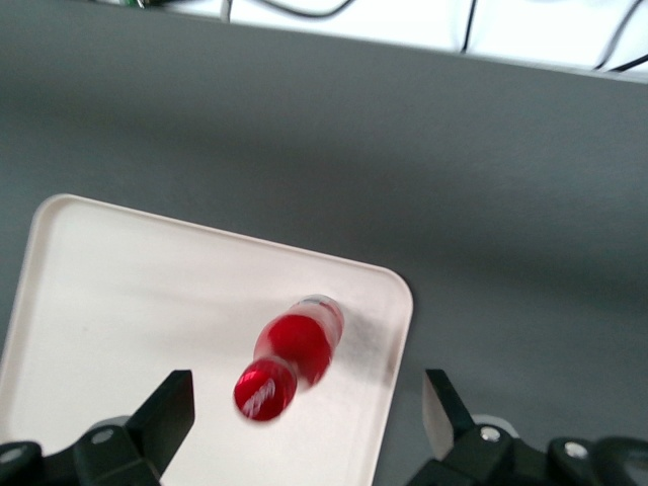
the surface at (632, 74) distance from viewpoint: 35.1 cm
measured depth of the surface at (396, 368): 36.1 cm
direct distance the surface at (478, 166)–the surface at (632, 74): 16.1 cm
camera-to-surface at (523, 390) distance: 35.2 cm
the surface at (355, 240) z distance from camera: 36.7 cm
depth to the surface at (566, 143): 35.2 cm
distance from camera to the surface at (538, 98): 35.5 cm
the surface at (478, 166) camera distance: 35.9 cm
